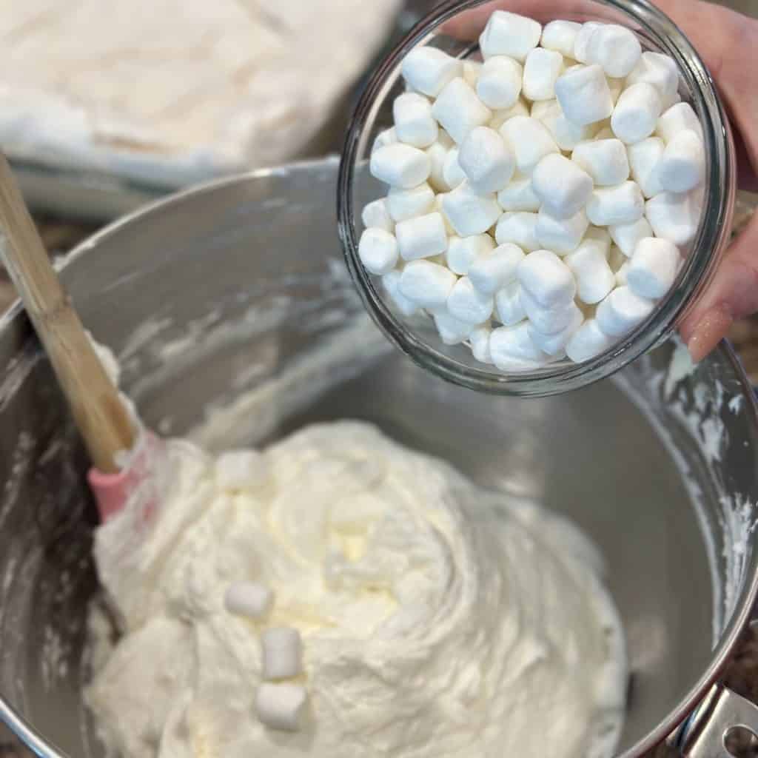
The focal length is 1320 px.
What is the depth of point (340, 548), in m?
0.33
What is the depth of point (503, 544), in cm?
34.3
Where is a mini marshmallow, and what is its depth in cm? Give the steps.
Location: (485, 161)
Edges: (477, 126), (494, 191)
Span in pixels = √((494 - 477)² + (191 - 126)²) = 67 px
Real span ≈ 1.3 cm
Depth = focal length × real span / span in pixels = 1320 × 1.3 / 67 = 25.6 cm
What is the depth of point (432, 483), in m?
0.34
